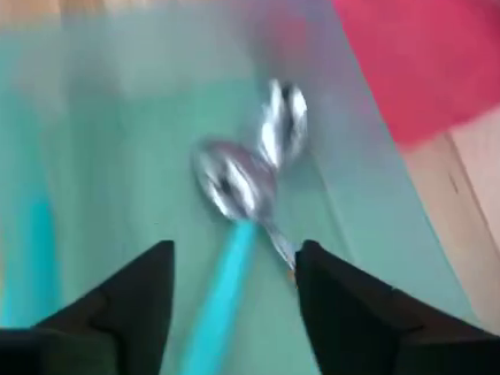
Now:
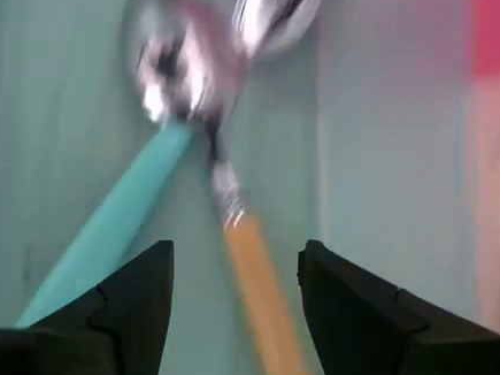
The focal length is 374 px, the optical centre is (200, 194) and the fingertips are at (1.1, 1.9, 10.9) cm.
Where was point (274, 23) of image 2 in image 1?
[284, 149]
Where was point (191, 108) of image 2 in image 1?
[248, 211]
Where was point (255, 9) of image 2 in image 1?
[270, 144]
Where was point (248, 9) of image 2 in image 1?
[265, 143]
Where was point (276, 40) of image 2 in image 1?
[288, 156]
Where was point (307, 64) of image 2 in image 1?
[313, 167]
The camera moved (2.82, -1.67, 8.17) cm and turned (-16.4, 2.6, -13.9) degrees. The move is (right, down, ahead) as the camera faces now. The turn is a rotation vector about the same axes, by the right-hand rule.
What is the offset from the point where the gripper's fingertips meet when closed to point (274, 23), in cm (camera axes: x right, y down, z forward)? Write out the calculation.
In image 1: (284, 149)
Lens distortion: small
Without the rotation = (284, 149) rotated by (16.4, -2.6, 13.9) degrees = (294, 57)
Disparity in y = 57 - 23 = 34 px
Pixels from centre = 57 - 194 = -137 px
Depth = (focal length * move down - pixels from centre * move ahead) / disparity = (374 * (-1.67) - (-137) * 8.17) / 34 = (-624.58 - (-1119.29)) / 34 = 494.71 / 34 = 14.6 cm
Right of the camera = (x - centre x) * depth / focal length = (274 - 200) * 14.6 / 374 = 2.9 cm
Down from the camera = (y - centre y) * depth / focal length = (23 - 194) * 14.6 / 374 = -6.7 cm
Offset = (right, down, depth) - fingertips = (2.9, -6.7, 14.6) - (1.1, 1.9, 10.9) = (1.8, -8.6, 3.7) cm
If I closed now, would that point be between the fingertips? no
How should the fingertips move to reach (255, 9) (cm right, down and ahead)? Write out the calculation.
In image 1: (270, 144)
Lens distortion: small
Without the rotation = (270, 144) rotated by (16.4, -2.6, 13.9) degrees = (281, 48)
Disparity in y = 48 - 9 = 39 px
Pixels from centre = 48 - 194 = -146 px
Depth = (focal length * move down - pixels from centre * move ahead) / disparity = (374 * (-1.67) - (-146) * 8.17) / 39 = (-624.58 - (-1192.82)) / 39 = 568.24 / 39 = 14.6 cm
Right of the camera = (x - centre x) * depth / focal length = (255 - 200) * 14.6 / 374 = 2.1 cm
Down from the camera = (y - centre y) * depth / focal length = (9 - 194) * 14.6 / 374 = -7.2 cm
Offset = (right, down, depth) - fingertips = (2.1, -7.2, 14.6) - (1.1, 1.9, 10.9) = (1.0, -9.1, 3.7) cm
If I closed now, would that point be between the fingertips? no
